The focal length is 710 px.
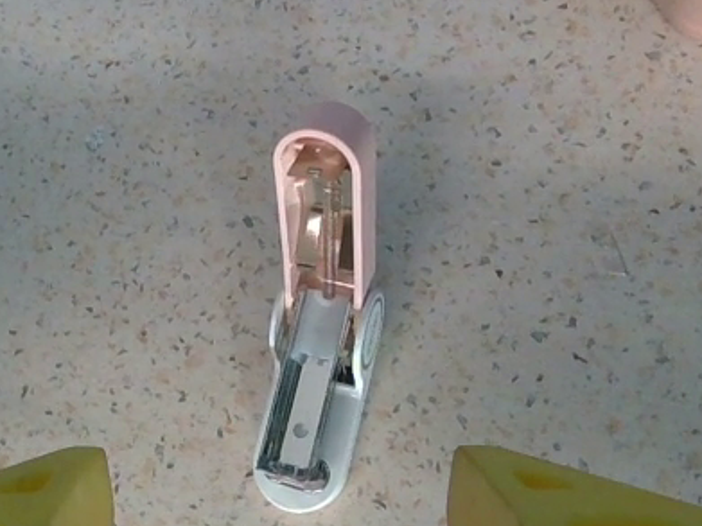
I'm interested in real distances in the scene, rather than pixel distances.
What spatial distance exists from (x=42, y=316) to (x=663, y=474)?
19.7 cm

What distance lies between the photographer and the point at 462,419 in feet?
0.679

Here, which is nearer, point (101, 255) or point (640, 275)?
point (640, 275)

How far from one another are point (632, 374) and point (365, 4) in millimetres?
149

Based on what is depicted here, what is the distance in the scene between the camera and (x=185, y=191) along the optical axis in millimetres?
242

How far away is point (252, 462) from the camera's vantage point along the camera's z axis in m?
0.213

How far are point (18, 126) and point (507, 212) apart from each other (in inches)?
7.38

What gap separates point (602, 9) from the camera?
232mm

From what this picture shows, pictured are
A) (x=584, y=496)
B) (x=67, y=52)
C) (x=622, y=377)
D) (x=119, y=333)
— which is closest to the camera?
(x=584, y=496)

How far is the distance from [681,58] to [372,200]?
11.5 cm

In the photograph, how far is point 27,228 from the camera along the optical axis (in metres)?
0.250

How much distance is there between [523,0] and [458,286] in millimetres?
100

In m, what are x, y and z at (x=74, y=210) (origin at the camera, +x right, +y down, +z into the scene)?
(-0.102, -0.019, 0.248)

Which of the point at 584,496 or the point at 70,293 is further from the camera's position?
the point at 70,293

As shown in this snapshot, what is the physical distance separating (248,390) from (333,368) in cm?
3.6

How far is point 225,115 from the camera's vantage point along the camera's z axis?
24.7 centimetres

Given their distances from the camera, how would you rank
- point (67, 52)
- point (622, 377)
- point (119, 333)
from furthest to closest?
point (67, 52)
point (119, 333)
point (622, 377)

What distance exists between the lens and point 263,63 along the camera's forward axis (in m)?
0.250

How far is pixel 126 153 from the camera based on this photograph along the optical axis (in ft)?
0.821

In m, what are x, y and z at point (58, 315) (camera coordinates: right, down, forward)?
(-0.103, 0.019, 0.238)

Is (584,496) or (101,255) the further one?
(101,255)

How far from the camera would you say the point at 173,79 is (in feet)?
0.837

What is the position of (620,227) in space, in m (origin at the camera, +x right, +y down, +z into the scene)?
(0.077, -0.011, 0.213)
